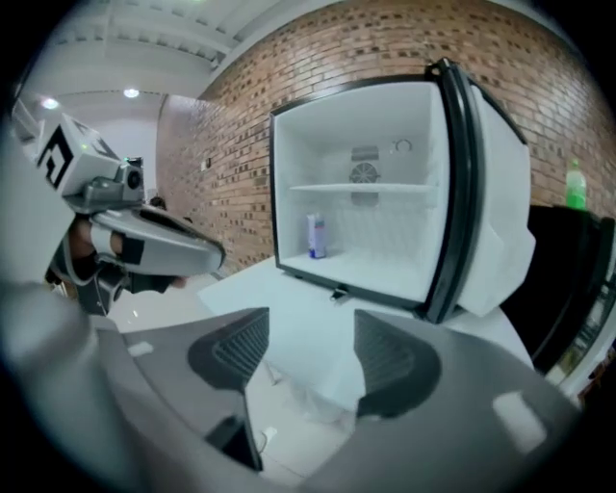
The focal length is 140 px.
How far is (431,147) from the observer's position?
0.720 feet

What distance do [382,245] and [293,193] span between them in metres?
0.33

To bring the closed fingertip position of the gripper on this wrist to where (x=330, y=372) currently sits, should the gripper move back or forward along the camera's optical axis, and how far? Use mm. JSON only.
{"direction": "forward", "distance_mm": 68}

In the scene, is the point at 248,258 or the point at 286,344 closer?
the point at 286,344

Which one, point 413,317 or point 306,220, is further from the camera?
point 306,220

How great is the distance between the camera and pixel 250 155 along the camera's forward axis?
905mm

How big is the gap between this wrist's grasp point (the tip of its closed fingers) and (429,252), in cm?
27.4

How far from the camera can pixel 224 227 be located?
1.31 m

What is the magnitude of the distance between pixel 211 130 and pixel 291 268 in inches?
67.90

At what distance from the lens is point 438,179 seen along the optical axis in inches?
7.76

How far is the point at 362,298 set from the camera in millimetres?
333

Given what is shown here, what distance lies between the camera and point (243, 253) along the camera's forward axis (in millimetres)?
1236

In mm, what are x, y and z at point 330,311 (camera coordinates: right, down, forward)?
(46, 154, 302)

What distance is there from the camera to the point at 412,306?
0.26m

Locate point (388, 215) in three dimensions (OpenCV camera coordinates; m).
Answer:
(0.251, -0.086, 0.424)

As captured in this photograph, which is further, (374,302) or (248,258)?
(248,258)

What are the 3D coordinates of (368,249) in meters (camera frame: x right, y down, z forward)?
(0.204, 0.027, 0.483)

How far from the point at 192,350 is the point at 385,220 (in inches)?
19.78

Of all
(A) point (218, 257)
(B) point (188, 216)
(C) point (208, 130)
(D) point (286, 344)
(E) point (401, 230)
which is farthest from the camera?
(B) point (188, 216)

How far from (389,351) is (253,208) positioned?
1102 millimetres

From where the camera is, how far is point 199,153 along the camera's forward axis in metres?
1.33

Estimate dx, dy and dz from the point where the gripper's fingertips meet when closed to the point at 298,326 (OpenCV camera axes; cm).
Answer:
(-1.5, 11.7, 15.9)

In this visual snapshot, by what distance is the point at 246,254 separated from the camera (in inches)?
47.94

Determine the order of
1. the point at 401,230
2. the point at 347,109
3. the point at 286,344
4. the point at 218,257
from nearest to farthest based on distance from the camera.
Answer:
the point at 218,257, the point at 286,344, the point at 347,109, the point at 401,230

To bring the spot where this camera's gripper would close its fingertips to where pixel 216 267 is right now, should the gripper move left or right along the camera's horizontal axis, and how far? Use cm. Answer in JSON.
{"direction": "left", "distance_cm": 6.7}

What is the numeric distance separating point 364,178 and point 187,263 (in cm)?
48.0

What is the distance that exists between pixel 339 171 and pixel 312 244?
27.5 cm
